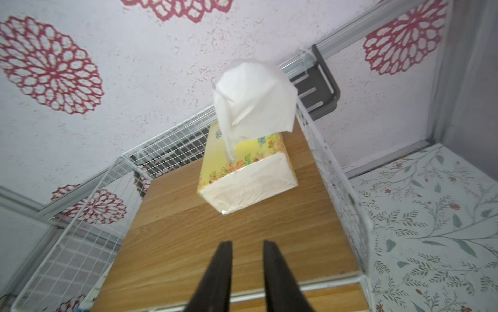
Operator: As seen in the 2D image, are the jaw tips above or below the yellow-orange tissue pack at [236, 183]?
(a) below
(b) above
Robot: a
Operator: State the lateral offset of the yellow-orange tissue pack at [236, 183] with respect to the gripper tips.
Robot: 1.2 centimeters to the left
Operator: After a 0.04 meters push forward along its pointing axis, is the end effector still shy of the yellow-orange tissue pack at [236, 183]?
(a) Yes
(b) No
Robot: a
